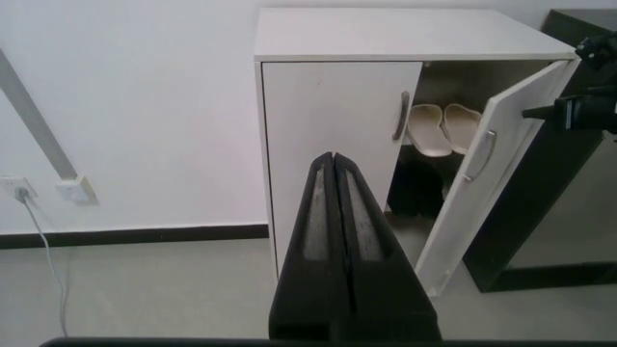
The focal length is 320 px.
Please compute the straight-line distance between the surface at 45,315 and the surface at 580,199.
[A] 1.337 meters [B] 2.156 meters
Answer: [A]
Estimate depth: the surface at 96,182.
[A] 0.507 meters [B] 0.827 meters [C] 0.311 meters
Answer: [B]
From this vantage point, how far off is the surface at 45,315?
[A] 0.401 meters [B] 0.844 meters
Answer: [B]
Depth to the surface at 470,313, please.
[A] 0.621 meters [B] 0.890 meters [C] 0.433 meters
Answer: [B]
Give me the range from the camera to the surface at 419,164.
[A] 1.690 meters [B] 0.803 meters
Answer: [B]
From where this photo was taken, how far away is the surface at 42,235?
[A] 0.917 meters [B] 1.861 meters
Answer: [A]
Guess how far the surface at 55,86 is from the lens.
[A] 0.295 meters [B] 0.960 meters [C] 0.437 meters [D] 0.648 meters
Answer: [D]
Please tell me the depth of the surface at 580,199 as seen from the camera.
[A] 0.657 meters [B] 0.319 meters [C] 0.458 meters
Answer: [A]
